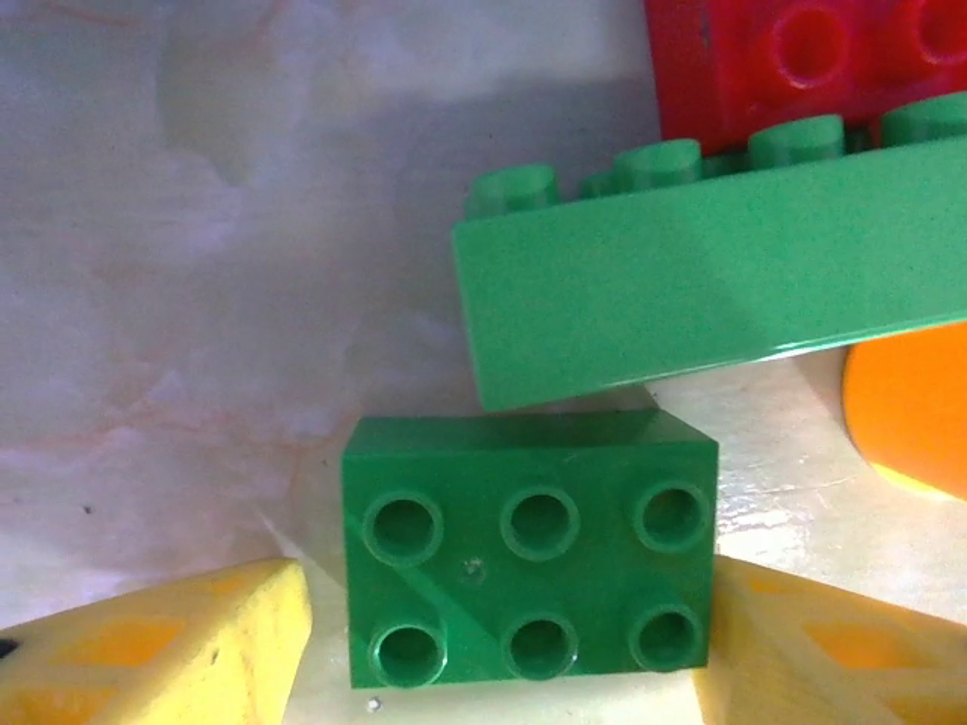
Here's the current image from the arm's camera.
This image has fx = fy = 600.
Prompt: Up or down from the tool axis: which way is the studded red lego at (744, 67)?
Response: The gripper should go up.

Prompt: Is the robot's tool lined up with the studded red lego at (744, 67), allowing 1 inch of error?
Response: Nope.

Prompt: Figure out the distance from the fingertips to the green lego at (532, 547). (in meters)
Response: Approximately 0.025 meters.

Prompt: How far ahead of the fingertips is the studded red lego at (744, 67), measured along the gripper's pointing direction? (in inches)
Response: 0.3 inches ahead.

